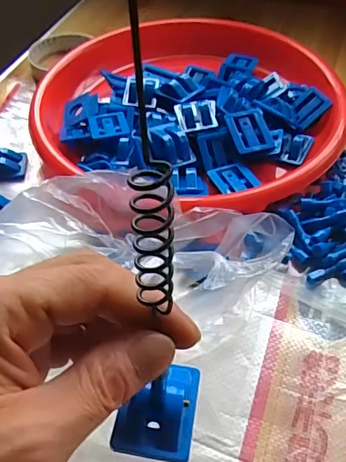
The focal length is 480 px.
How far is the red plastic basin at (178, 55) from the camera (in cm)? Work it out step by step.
Edges: (29, 109), (345, 119)
True size: about 32.8 cm
Size in pixels = sqrt((345 - 29)^2 + (119 - 109)^2) = 316 px
Depth = focal length * true size / size in pixels = 480 * 32.8 / 316 = 49.8 cm
